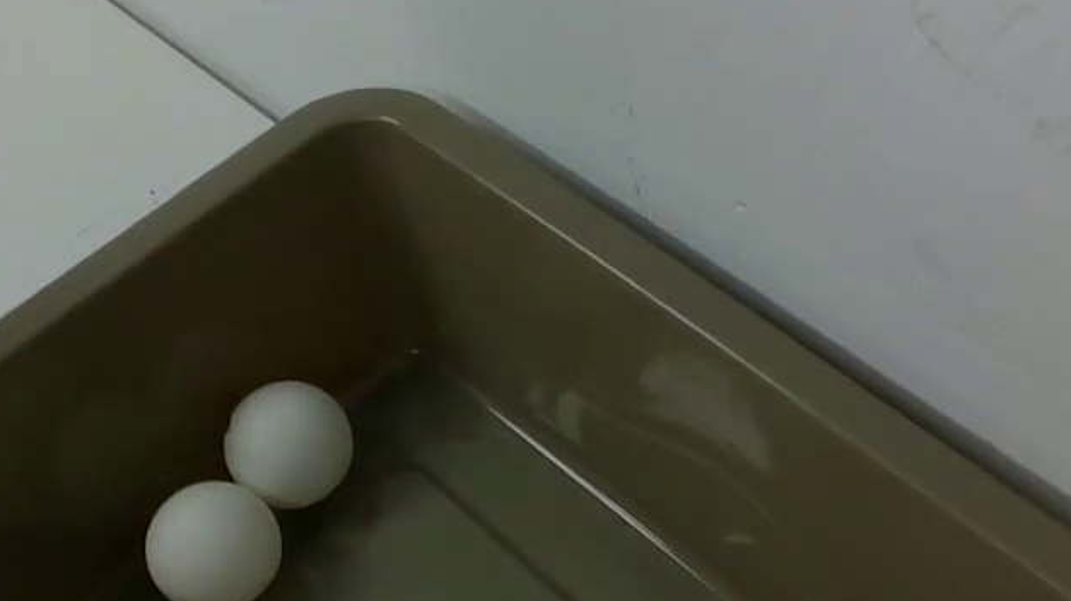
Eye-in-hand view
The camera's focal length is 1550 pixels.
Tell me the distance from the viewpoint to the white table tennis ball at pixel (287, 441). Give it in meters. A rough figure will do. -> The estimated depth of the white table tennis ball at pixel (287, 441) from the camera is 0.47 meters.
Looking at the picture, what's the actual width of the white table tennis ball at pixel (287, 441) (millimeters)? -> For the white table tennis ball at pixel (287, 441), the width is 40 millimeters.
